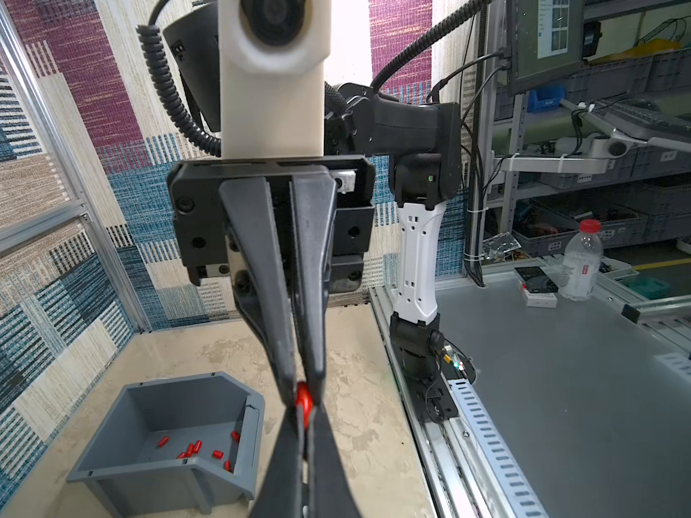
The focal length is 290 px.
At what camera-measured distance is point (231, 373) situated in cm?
65.0

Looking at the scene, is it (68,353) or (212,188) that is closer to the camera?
(212,188)

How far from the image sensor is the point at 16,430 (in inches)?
19.12

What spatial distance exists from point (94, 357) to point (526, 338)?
1.027 meters

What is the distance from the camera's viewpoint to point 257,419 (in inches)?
19.24

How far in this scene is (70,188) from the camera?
2.112 feet

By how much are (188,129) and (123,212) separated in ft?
2.490

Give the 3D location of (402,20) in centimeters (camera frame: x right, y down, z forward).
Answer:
(11.4, -46.1, 60.7)

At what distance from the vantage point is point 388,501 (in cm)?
43.3

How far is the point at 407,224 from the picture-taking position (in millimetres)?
462

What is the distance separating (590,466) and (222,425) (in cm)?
58.4

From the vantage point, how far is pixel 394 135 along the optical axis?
0.323 meters

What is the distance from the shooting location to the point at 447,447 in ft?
1.622

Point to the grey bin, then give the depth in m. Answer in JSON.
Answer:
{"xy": [185, 404], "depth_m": 0.520}

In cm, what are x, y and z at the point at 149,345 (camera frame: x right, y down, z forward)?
(-55.7, 22.9, 76.4)

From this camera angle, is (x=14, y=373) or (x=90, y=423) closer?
(x=14, y=373)

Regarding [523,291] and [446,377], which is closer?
[446,377]

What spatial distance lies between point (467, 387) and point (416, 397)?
0.098 m
